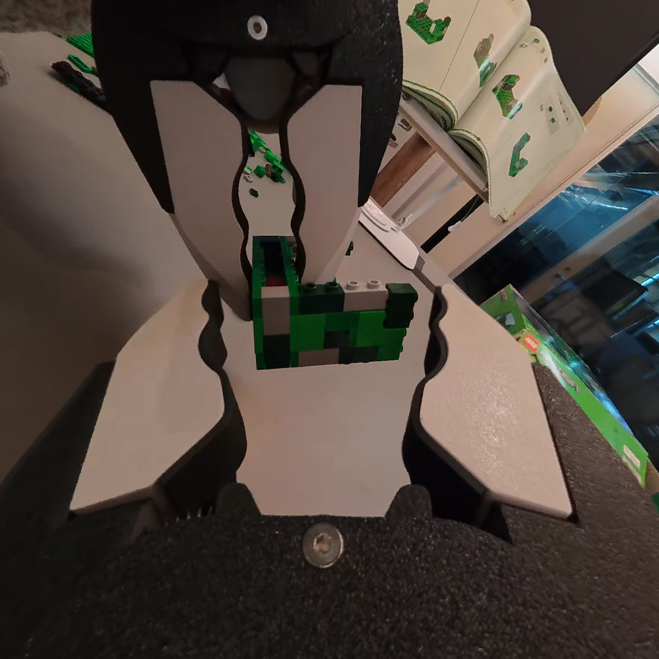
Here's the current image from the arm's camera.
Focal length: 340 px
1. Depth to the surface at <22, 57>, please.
22.8 cm
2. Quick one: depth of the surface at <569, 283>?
377.0 cm
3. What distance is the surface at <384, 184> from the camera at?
251.3 cm
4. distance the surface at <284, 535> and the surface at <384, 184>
273.8 cm
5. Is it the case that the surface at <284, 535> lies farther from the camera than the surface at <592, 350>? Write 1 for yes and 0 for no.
0
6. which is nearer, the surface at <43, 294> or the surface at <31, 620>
The surface at <31, 620>
